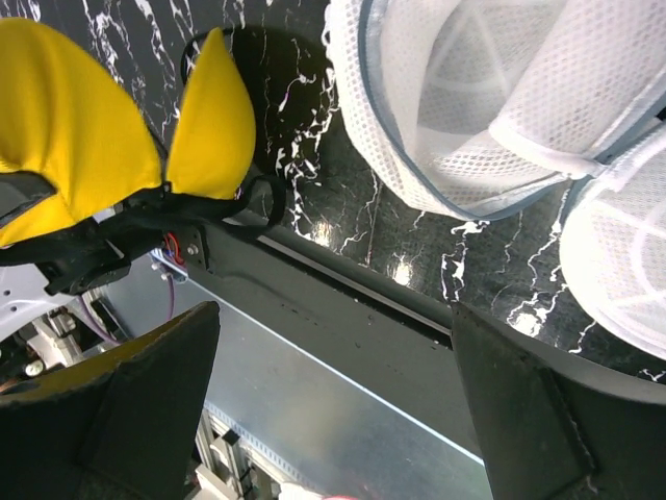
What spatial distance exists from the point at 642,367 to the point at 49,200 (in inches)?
14.97

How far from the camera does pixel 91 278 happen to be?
0.46 m

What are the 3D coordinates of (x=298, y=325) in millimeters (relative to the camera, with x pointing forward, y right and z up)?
(475, -45, -82)

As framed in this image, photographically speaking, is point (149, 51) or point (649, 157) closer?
point (649, 157)

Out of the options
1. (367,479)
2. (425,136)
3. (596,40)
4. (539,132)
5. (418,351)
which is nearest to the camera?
(596,40)

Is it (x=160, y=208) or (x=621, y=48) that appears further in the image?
(x=160, y=208)

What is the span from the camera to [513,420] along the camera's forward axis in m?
0.10

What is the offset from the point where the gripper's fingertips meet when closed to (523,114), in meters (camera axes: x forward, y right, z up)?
(0.045, 0.092, 0.087)

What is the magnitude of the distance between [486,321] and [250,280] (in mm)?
403

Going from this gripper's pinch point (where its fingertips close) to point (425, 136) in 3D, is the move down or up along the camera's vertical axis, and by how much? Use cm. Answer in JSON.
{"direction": "up", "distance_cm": 8.7}

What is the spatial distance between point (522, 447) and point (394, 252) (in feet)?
0.84

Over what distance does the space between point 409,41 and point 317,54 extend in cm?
9.7

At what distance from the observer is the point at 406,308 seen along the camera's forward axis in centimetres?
37.6

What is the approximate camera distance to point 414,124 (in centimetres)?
23.2

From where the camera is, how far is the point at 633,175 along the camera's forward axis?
208 mm

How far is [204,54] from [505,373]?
11.03 inches

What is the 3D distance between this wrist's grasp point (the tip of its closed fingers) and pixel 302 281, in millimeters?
288

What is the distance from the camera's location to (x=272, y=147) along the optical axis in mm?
367

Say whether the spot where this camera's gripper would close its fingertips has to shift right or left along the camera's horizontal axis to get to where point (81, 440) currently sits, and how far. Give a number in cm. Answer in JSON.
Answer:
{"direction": "left", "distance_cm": 4.2}

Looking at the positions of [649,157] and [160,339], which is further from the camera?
[649,157]

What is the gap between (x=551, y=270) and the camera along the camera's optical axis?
272mm

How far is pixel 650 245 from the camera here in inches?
8.55

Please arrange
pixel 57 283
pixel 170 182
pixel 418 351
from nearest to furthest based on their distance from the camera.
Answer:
pixel 170 182 < pixel 418 351 < pixel 57 283

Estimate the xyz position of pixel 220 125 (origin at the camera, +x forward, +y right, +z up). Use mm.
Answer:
(295, -85, 94)

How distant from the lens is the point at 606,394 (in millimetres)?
64

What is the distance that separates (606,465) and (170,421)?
95 millimetres

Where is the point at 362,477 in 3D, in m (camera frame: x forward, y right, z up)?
(0.572, 0.036, -0.315)
